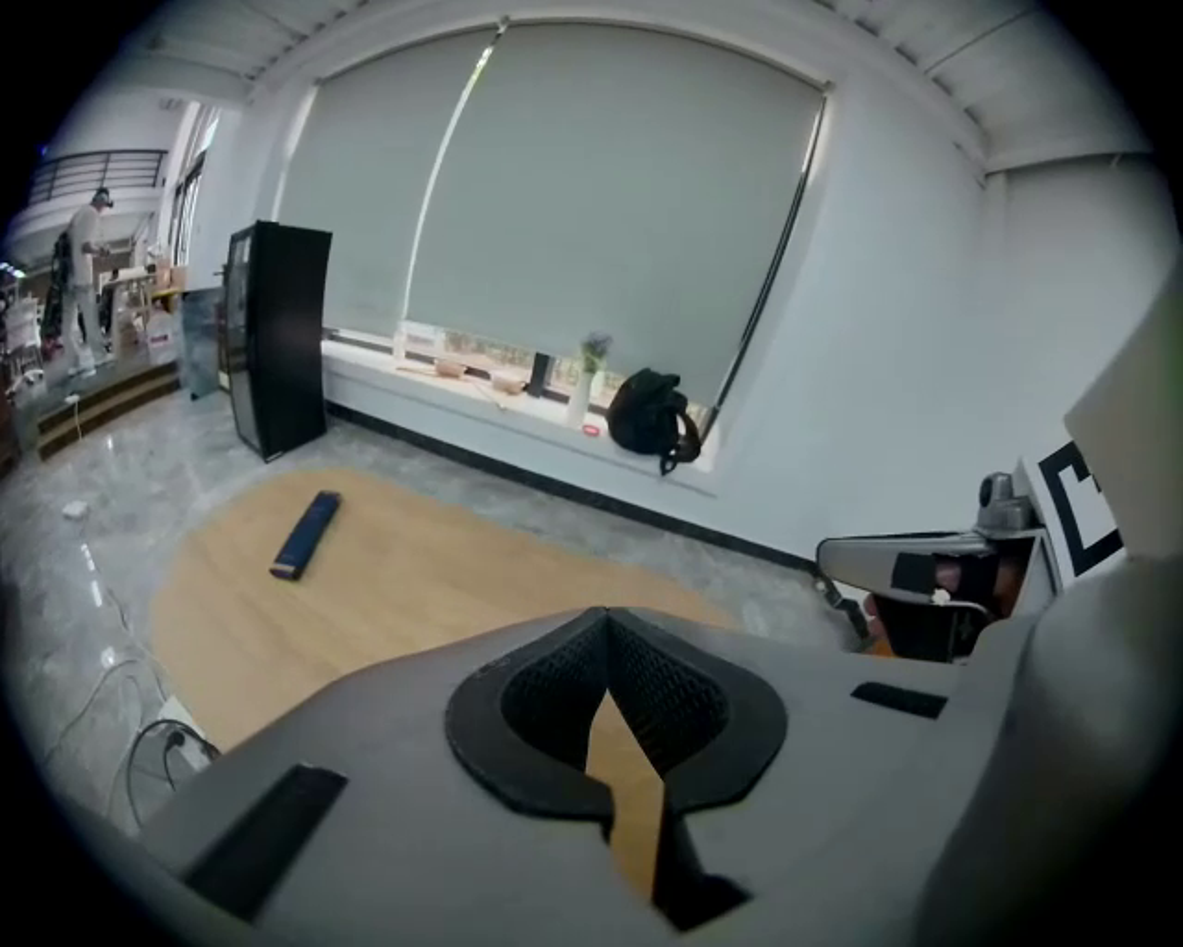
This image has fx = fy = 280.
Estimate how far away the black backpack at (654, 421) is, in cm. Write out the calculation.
True size ≈ 31.5 cm
Opposite edges: (613, 436), (686, 410)
Size in the image = √((686 − 613)² + (436 − 410)²) = 77 px
Distance from the camera = focal length × true size / size in the image = 280 × 31.5 / 77 = 114.5 cm
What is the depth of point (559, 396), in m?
1.435
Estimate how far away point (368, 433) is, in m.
1.327
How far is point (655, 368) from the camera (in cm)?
124.1
